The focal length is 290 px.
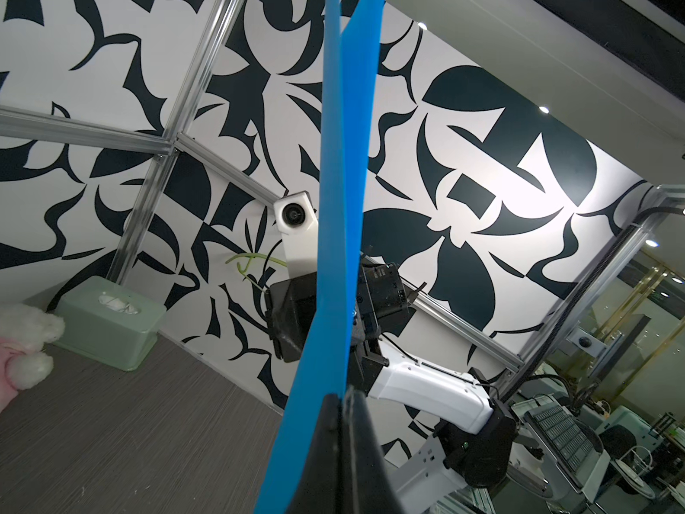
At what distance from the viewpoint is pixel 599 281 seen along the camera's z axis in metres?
0.665

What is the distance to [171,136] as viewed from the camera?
0.706m

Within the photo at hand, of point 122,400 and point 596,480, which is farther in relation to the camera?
point 596,480

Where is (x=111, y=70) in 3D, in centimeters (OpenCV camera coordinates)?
(-42.5, -32.0, 51.1)

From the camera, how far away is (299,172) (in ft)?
2.379

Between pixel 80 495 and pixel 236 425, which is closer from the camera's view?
pixel 80 495

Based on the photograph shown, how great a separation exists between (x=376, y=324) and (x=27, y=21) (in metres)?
0.599

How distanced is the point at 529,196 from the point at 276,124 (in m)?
0.622

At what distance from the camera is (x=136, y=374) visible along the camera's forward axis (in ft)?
2.150

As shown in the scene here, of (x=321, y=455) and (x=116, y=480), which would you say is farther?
(x=116, y=480)

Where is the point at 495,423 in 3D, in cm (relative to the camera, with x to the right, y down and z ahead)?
(19.6, 20.0, 38.3)

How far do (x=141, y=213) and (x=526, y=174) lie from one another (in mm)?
969

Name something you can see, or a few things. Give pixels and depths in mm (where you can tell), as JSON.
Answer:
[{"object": "pale green tissue box", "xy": [109, 321], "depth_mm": 614}, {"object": "sheet", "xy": [337, 222]}]

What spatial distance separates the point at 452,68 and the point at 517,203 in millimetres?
325

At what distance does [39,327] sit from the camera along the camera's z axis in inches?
20.68

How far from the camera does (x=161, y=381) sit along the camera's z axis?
26.64 inches

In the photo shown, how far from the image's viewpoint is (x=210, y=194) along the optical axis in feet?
2.491

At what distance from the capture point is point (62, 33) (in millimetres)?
419
